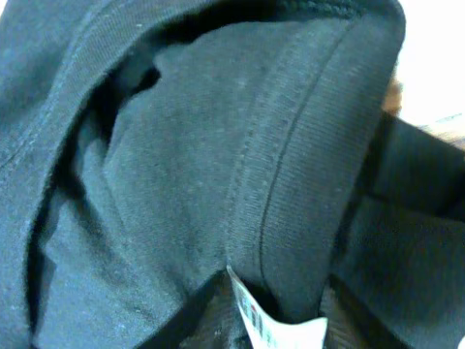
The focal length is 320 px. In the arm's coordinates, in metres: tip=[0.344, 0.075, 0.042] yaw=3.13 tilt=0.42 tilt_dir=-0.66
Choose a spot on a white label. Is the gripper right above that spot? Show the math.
White label: pixel (275, 333)
Where the gripper would land: (272, 288)
Offset right in the image ≈ 0.006 m
Offset up in the image ≈ -0.004 m
Image right, in the arm's axes = (cos(yaw), sin(yaw)) = (cos(3.13), sin(3.13)) = (-1.000, 0.012)
Image up, in the arm's axes = (-sin(yaw), cos(yaw)) = (-0.012, -1.000)
Move = offset right * image right + offset up * image up = 0.006 * (-1.000, 0.012) + (-0.004) * (-0.012, -1.000) = (-0.006, 0.004) m
Goal = tip + move = (0.344, 0.075) + (-0.006, 0.004) = (0.338, 0.079) m
Distance to move = sqrt((-0.006)^2 + 0.004^2) = 0.007 m
Lined up (within 0.02 m)? 0.007 < 0.02, so yes
